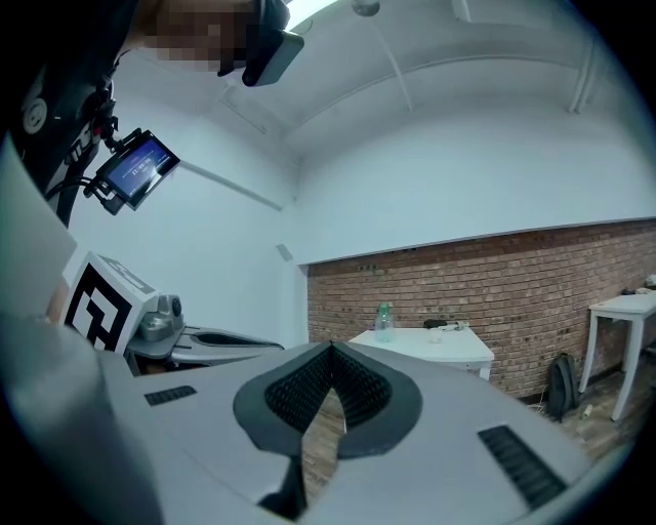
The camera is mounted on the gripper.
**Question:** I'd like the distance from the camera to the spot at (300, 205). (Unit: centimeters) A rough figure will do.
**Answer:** about 195 centimeters

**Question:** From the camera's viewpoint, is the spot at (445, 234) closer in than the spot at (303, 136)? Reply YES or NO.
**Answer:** YES

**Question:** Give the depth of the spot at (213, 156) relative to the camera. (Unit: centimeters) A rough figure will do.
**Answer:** about 113 centimeters

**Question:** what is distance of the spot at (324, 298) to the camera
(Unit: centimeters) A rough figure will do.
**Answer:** about 172 centimeters

